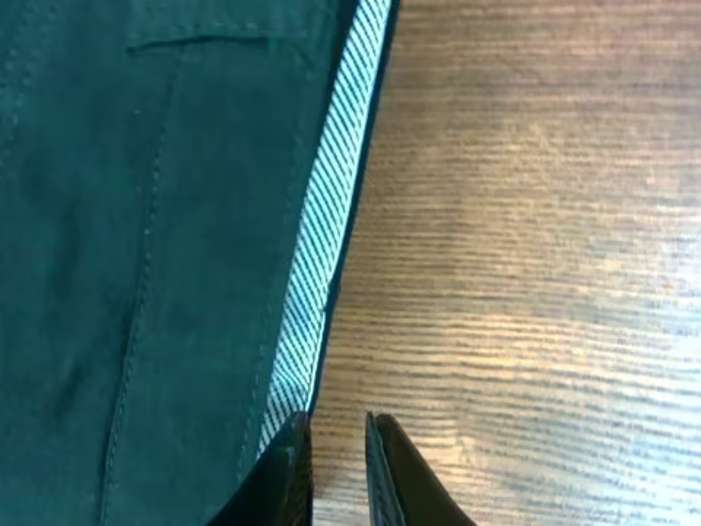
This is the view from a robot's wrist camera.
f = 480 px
The sideways and vertical offset from the gripper's axis to the dark fabric at (88,371) is 2.4 inches left and 0.1 inches up.
The forward distance from the fingertips along the approach axis to the dark fabric at (88,371) is 0.7 inches.
